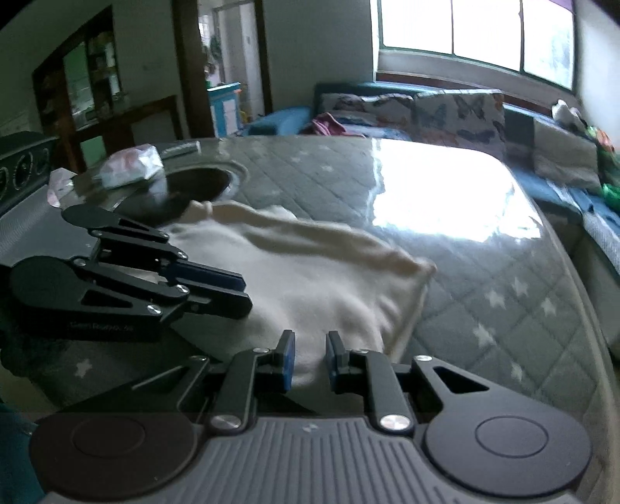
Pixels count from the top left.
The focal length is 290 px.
Can you tell how far the cream garment @ (x=318, y=279) is from the camera? Use a full sentence.
The range from the camera to the cream garment @ (x=318, y=279) is 23.3 cm.

What's the distance to the plastic bag @ (x=132, y=167) from the camera position? Tell me briefly.
The depth of the plastic bag @ (x=132, y=167) is 49.2 cm.

Quick one: the point at (x=189, y=275) or the point at (x=545, y=252), which is farther out from the camera? Use a full sentence.
In terms of distance to the camera, between the point at (x=545, y=252) and the point at (x=189, y=275) the larger belongs to the point at (x=545, y=252).

Find which of the point at (x=311, y=57) and the point at (x=168, y=194) lies farther from the camera. Use a full sentence.
Between the point at (x=311, y=57) and the point at (x=168, y=194), the greater distance from the camera belongs to the point at (x=311, y=57).

The point at (x=503, y=249): less than 40 cm from camera? (yes/no)
yes

What's the distance from my viewpoint to the point at (x=388, y=35)? Tell me briefly.
The point at (x=388, y=35) sits 199.8 cm from the camera.

Depth of the point at (x=240, y=265) from the viewer? Use a full sentence.
The range from the camera to the point at (x=240, y=265) is 24.7 cm.

Compute the norm of the vector from the point at (x=388, y=35) to the cream garment @ (x=318, y=279). Use a full sentence.
The vector from the point at (x=388, y=35) to the cream garment @ (x=318, y=279) has a length of 294.3 cm.

